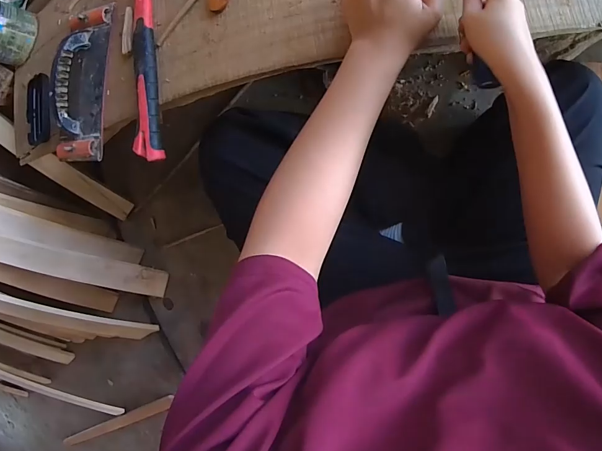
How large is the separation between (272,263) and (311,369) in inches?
3.76

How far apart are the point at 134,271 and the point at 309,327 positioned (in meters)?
0.587

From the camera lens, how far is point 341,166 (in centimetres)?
34.0

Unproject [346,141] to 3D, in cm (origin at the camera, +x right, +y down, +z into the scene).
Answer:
(4.0, -7.5, 33.3)

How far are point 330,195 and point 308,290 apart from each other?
88 millimetres

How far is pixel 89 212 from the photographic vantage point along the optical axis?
766mm

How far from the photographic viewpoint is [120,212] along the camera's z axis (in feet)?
2.705

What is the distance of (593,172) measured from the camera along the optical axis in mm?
384

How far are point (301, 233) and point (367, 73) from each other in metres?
0.156

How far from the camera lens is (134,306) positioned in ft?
2.834

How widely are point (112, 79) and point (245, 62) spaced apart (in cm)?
21.2

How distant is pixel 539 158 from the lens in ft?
0.928

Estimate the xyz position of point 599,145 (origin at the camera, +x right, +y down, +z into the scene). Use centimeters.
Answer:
(38.1, -9.9, 37.4)

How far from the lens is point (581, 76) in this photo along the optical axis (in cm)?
37.4

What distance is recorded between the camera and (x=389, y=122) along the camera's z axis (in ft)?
2.163

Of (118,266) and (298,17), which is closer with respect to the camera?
(298,17)

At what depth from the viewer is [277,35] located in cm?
39.7

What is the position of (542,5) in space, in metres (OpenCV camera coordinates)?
(0.261, -0.250, 0.312)

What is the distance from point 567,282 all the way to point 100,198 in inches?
34.01
